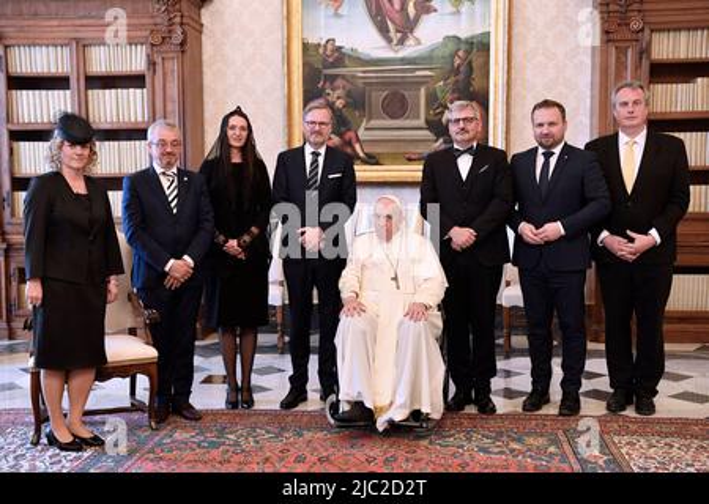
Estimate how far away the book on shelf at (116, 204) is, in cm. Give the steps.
Endpoints: (115, 190), (115, 218)
Physical span ~ 25.6 cm
Span in the image = 218 - 190 = 28 px
Focal length ~ 740 px
Depth = focal length * physical span / span in the image = 740 * 25.6 / 28 = 676.6 cm
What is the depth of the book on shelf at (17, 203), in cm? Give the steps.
Endpoints: (20, 190), (17, 218)
Physical span ~ 25.2 cm
Span in the image = sqrt((20 - 17)**2 + (218 - 190)**2) = 28 px
Depth = focal length * physical span / span in the image = 740 * 25.2 / 28 = 666.0 cm
